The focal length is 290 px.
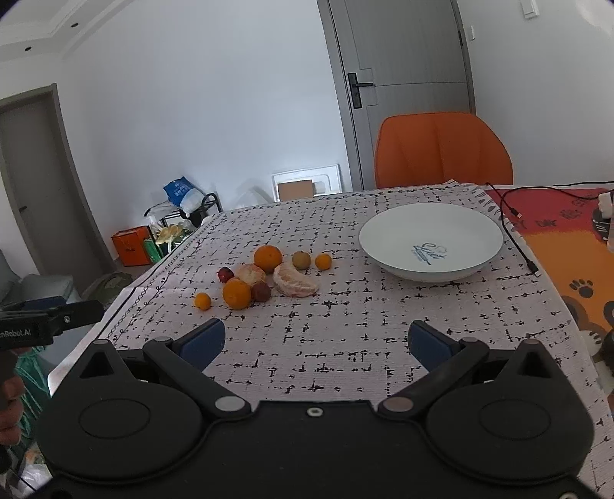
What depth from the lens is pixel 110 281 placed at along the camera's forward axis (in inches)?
86.24

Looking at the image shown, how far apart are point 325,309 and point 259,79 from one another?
1808 millimetres

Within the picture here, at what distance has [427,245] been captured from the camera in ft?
1.347

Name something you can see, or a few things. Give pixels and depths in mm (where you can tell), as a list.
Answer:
- dark red fruit (261, 291): 372 mm
- tabletop (345, 345): 284 mm
- empty white bowl (430, 214): 448 mm
- black cable (531, 266)

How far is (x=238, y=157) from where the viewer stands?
192.8cm

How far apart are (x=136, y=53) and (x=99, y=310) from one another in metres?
2.454

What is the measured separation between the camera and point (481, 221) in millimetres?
385

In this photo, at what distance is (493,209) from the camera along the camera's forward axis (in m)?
0.459

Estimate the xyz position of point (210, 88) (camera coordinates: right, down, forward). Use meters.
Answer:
(-0.736, -1.155, 1.680)

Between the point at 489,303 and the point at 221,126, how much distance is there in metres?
2.012

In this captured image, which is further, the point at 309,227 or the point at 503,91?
the point at 503,91

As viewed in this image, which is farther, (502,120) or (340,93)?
(340,93)

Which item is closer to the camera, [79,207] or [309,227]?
[309,227]

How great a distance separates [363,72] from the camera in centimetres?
151.3

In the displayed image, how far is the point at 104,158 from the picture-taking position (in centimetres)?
203.4

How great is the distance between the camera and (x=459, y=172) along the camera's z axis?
843 millimetres

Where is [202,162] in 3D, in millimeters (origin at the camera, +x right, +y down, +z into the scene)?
(-858, -690, 1980)

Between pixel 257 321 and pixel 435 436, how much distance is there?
0.320 meters
